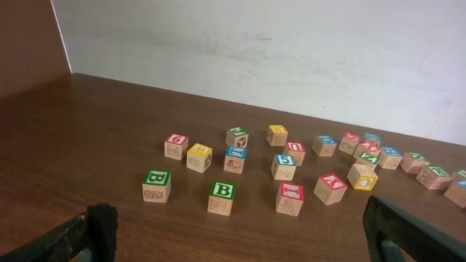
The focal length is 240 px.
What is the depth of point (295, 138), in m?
0.508
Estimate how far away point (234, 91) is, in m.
0.623
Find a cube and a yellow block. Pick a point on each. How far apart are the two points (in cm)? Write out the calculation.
Cube: pixel (157, 179), depth ≈ 30.4 cm
Yellow block: pixel (199, 150), depth ≈ 37.3 cm
Difference across the image ≈ 5.5 cm
Depth difference = 37.3 − 30.4 = 6.9 cm
Total distance = √(difference across the image² + depth difference²) = √(5.5² + 6.9²) = 8.8 cm
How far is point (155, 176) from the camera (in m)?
0.309
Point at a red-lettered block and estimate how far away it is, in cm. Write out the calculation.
Position in the image: (175, 149)
Edge pixels: (173, 157), (178, 135)
Size in pixels = √((178 − 173)² + (157 − 135)²) = 23 px
Physical size ≈ 3.8 cm
Depth = focal length × physical size / size in pixels = 240 × 3.8 / 23 = 39.7 cm
